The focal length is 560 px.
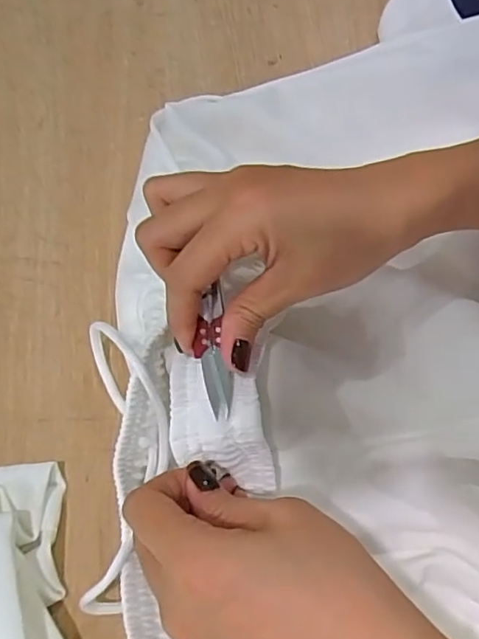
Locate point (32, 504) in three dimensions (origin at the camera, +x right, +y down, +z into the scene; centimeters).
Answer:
(-10.9, 10.2, 32.3)

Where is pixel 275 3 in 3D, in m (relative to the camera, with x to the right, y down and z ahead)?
(0.031, -0.237, 0.427)

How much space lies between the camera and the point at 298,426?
0.319 metres

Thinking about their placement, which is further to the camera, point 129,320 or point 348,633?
point 129,320

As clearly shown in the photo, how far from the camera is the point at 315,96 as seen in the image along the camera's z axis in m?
0.369

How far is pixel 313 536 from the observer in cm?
21.2

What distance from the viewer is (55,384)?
0.355m

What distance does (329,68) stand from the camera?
1.242 feet

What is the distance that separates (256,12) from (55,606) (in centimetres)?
41.6

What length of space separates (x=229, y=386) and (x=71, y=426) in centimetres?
11.8

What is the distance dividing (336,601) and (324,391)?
139 mm

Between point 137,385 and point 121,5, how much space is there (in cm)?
30.2

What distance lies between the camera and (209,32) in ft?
1.387

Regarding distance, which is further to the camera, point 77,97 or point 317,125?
point 77,97

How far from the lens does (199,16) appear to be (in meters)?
0.427

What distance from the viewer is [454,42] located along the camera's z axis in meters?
0.370

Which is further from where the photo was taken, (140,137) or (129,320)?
(140,137)

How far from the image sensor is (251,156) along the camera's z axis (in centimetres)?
36.9

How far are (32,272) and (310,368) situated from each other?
0.193m

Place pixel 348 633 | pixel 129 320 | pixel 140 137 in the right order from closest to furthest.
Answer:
1. pixel 348 633
2. pixel 129 320
3. pixel 140 137

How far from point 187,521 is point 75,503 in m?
0.137

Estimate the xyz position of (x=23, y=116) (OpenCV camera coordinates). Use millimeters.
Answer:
(-145, -140, 420)

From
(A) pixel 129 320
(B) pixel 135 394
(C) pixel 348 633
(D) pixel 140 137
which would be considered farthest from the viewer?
(D) pixel 140 137
